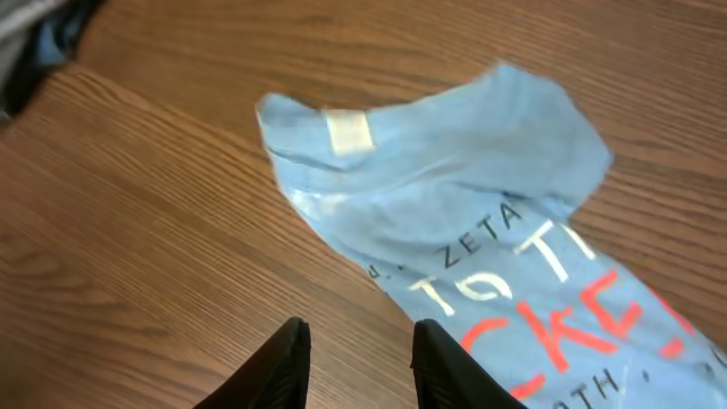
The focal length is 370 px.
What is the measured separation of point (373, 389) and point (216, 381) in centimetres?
12.2

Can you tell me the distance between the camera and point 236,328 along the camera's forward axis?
283mm

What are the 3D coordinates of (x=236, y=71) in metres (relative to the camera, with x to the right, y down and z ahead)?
(-0.101, -0.108, 0.300)

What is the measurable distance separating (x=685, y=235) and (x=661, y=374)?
0.089 m

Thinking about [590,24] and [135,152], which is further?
[135,152]

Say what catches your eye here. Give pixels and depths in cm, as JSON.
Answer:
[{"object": "blue T-shirt", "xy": [454, 192], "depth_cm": 22.9}]

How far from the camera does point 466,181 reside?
0.226m

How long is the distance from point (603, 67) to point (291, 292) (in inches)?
10.84

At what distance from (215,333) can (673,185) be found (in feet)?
1.122

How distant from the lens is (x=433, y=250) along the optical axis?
9.08 inches

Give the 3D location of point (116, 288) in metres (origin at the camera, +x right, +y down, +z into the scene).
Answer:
(-0.202, 0.070, 0.302)

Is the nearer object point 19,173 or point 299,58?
point 299,58

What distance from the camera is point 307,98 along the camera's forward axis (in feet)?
0.946

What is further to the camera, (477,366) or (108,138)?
(108,138)

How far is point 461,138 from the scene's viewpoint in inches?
9.80

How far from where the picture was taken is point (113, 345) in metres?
0.299

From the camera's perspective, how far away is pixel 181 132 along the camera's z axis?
11.96 inches

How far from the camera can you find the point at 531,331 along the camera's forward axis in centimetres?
22.6
